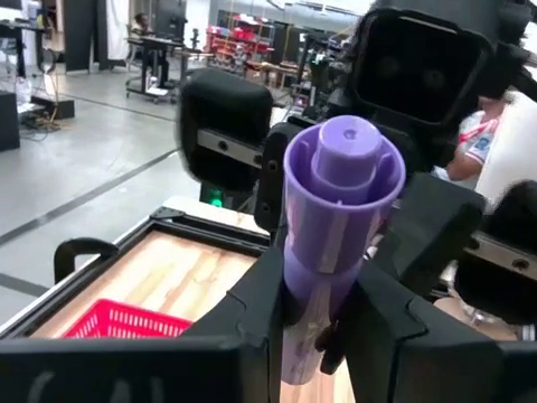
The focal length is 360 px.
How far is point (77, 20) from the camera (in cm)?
533.9
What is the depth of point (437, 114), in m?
0.151
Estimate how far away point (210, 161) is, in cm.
19.6
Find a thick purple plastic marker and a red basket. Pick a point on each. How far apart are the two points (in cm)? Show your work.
Thick purple plastic marker: pixel (345, 175), depth ≈ 5.3 cm
Red basket: pixel (114, 320), depth ≈ 48.9 cm
Offset in the image plane ≈ 28.7 cm
Depth offset = 48.9 − 5.3 = 43.6 cm
Straight-line distance = √(offset in the image plane² + depth offset²) = √(28.7² + 43.6²) = 52.2 cm
